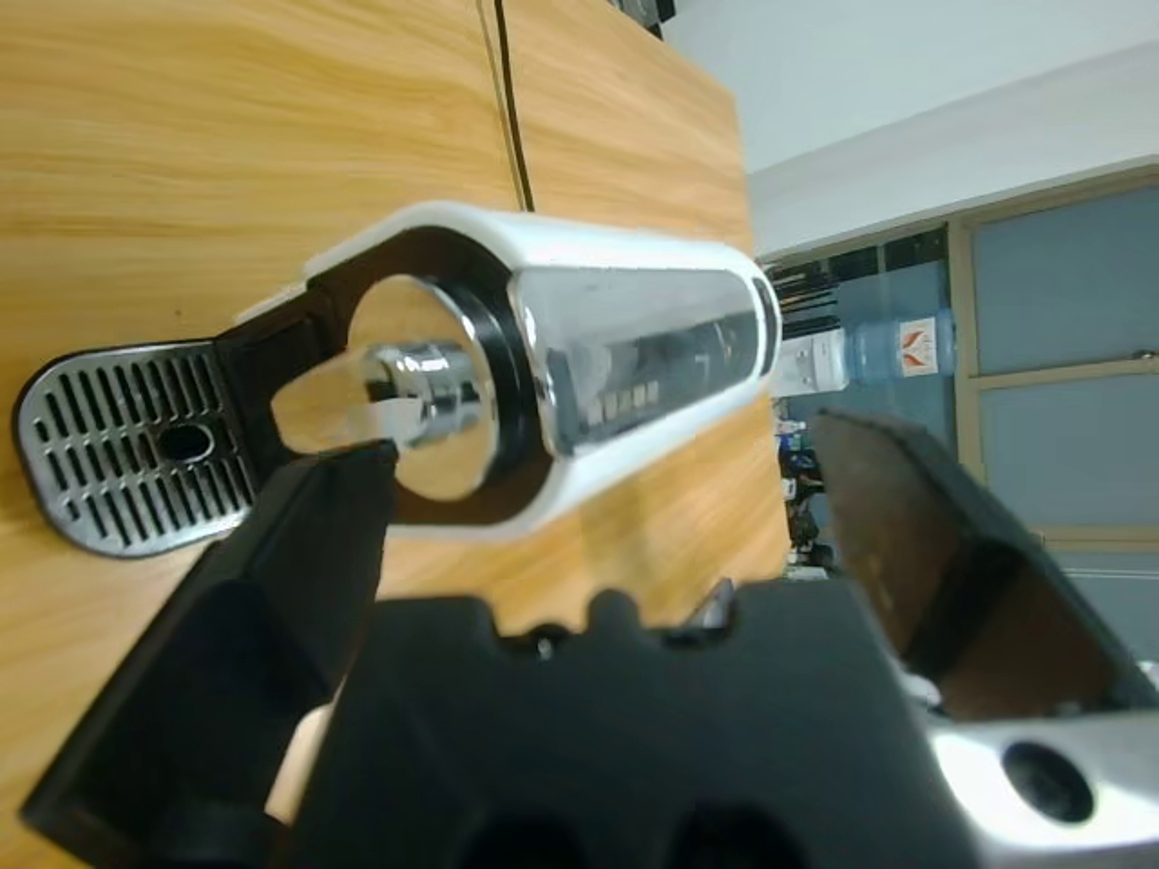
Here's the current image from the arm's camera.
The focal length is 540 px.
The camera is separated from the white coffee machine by 6 inches.
